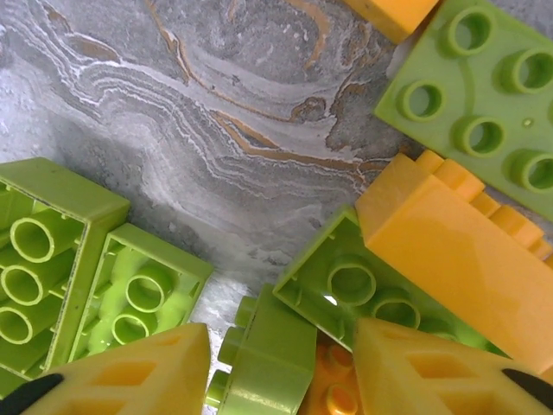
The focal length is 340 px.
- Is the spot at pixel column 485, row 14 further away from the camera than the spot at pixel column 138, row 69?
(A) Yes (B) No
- B
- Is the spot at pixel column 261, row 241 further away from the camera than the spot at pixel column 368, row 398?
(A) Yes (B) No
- A
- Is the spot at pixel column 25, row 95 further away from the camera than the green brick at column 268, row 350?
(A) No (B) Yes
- B
